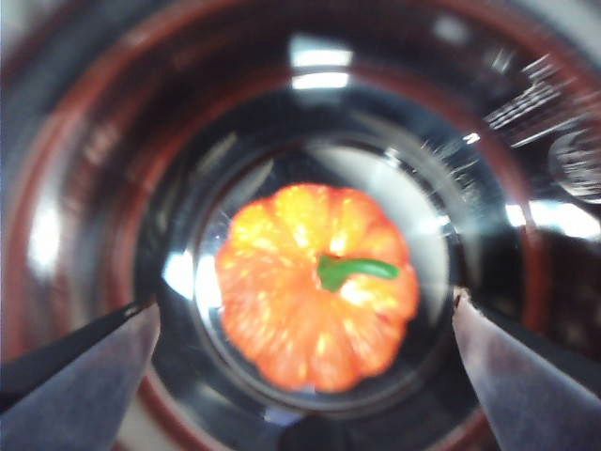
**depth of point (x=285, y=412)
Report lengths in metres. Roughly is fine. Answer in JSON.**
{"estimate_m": 0.20}

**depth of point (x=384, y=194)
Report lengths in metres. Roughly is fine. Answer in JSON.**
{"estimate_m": 0.23}

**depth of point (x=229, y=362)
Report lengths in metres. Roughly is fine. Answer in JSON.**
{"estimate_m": 0.20}

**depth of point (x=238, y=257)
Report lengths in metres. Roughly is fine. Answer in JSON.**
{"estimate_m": 0.15}

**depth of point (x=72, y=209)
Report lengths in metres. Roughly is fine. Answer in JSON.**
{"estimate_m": 0.16}

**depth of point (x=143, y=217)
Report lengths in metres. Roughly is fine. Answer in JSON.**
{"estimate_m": 0.19}

